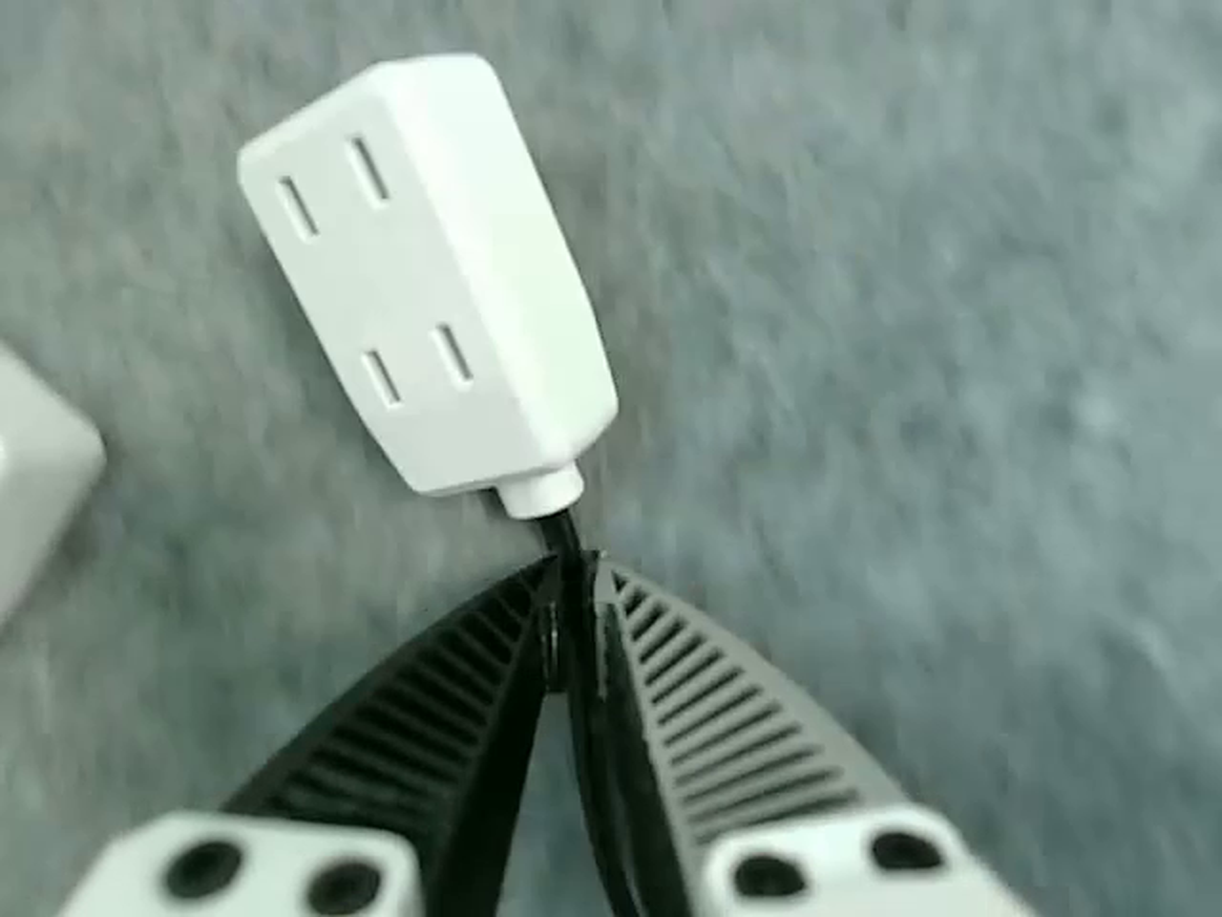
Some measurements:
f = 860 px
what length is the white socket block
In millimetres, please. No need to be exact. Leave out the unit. 63
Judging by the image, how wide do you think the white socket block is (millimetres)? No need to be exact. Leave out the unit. 38
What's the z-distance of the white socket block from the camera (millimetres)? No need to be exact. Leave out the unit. 114
